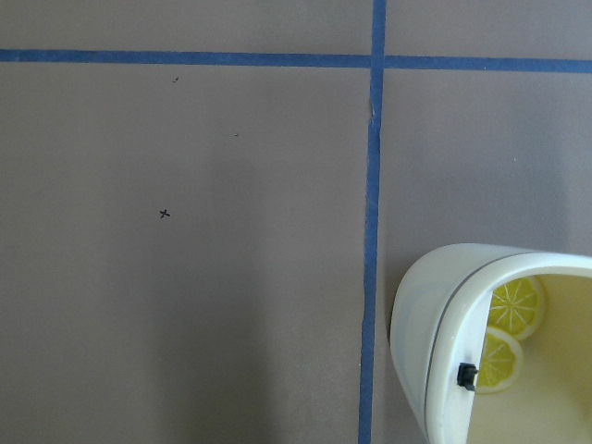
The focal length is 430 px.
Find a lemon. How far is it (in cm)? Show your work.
Location: (502, 358)
Opposite edges: (495, 391), (506, 333)
Span in the image = √((506 − 495)² + (391 − 333)²) = 59 px
Actual span ≈ 4.9 cm
Distance from the camera = focal length × actual span / span in the image = 430 × 4.9 / 59 = 35.7 cm
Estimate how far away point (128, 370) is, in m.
0.35
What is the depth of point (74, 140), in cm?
34.4
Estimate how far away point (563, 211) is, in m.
0.34
